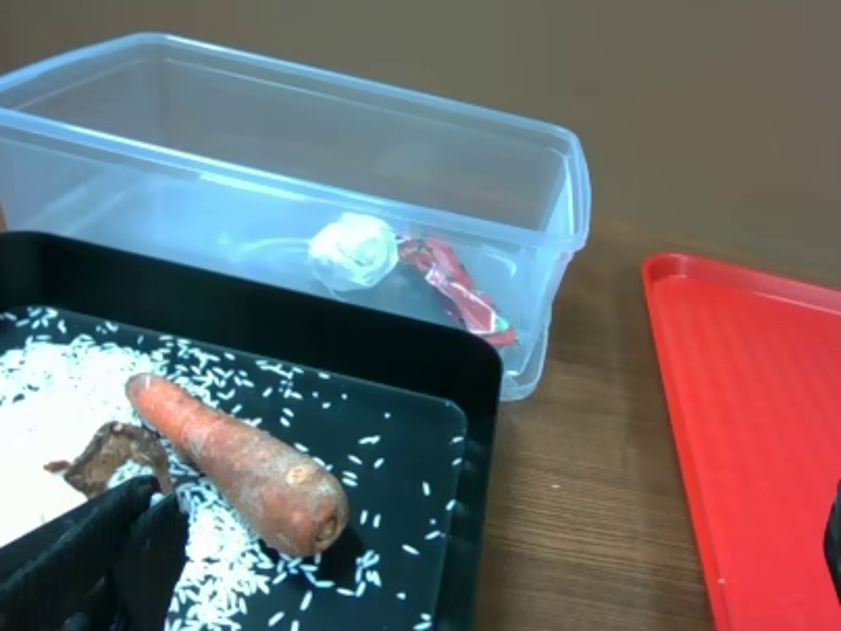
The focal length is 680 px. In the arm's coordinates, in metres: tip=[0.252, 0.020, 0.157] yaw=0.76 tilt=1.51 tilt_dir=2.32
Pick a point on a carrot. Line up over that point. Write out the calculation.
Carrot: at (275, 482)
Going straight down, the gripper lands: below the image
Error right in the image ~ -0.057 m
Error up in the image ~ 0.115 m
Image right, in the arm's axes = (cos(yaw), sin(yaw)) = (cos(0.76), sin(0.76)) = (0.725, 0.689)
Image up, in the arm's axes = (-sin(yaw), cos(yaw)) = (-0.689, 0.725)
Move = error right * image right + error up * image up = -0.057 * (0.725, 0.689) + 0.115 * (-0.689, 0.725) = (-0.121, 0.044) m
New position = tip + move = (0.252, 0.020) + (-0.121, 0.044) = (0.131, 0.064) m
Distance to move = sqrt((-0.121)**2 + 0.044**2) = 0.129 m
Lined up already (within 0.02 m)? 0.129 >= 0.02, so no
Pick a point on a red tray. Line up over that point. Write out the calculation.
Red tray: at (829, 384)
Going straight down, the gripper lands: below the image
Error right in the image ~ 0.267 m
Error up in the image ~ 0.298 m
Image right, in the arm's axes = (cos(yaw), sin(yaw)) = (cos(0.76), sin(0.76)) = (0.725, 0.689)
Image up, in the arm's axes = (-sin(yaw), cos(yaw)) = (-0.689, 0.725)
Move = error right * image right + error up * image up = 0.267 * (0.725, 0.689) + 0.298 * (-0.689, 0.725) = (-0.012, 0.400) m
New position = tip + move = (0.252, 0.020) + (-0.012, 0.400) = (0.240, 0.420) m
Distance to move = sqrt((-0.012)**2 + 0.400**2) = 0.400 m
Lined up already (within 0.02 m)? 0.400 >= 0.02, so no
